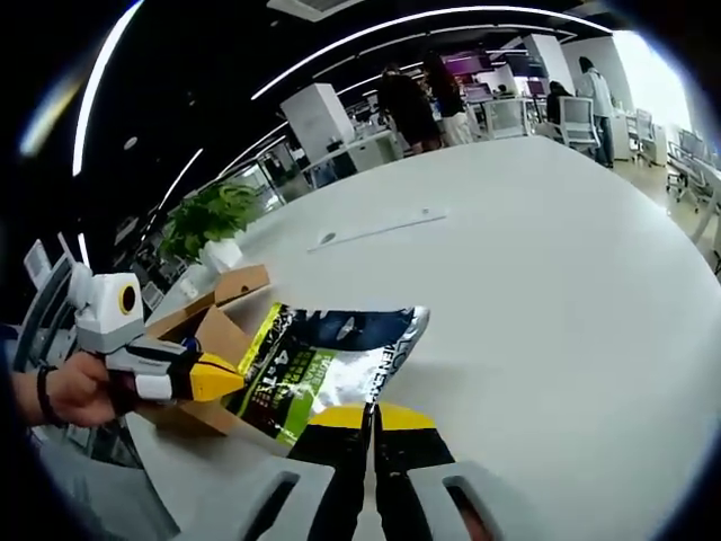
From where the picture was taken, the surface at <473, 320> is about 21 cm away.
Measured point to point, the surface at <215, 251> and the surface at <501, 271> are 78 cm apart.
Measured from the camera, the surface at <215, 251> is 65 cm away.
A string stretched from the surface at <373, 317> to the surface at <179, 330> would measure 37 cm.
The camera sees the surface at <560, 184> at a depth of 31 cm.
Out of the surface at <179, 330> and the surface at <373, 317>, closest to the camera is the surface at <373, 317>.
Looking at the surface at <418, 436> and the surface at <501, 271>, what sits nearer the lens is the surface at <418, 436>.
